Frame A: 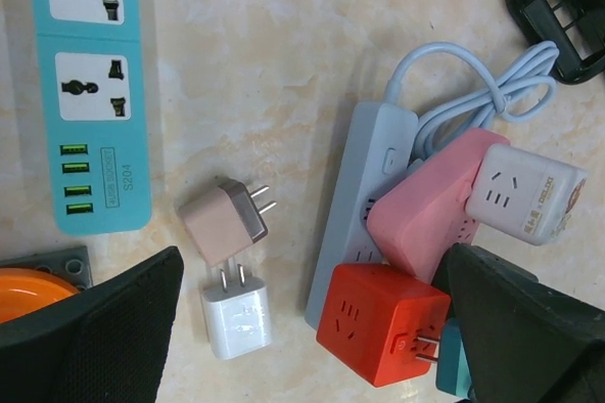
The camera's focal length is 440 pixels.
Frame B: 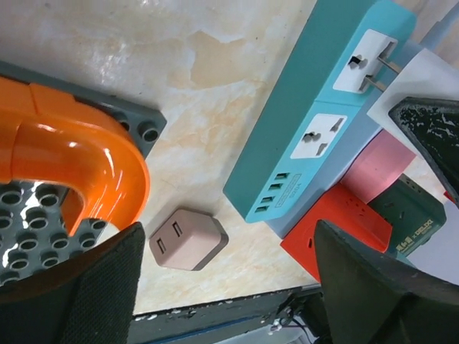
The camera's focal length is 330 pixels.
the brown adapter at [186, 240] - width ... 5 cm
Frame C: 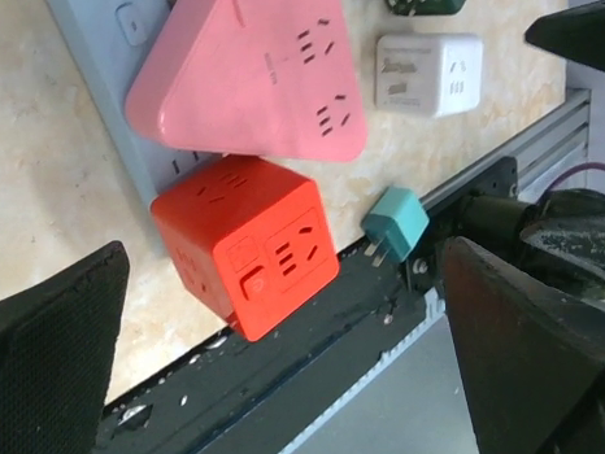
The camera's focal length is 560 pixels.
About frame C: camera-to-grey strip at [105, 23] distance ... 24 cm
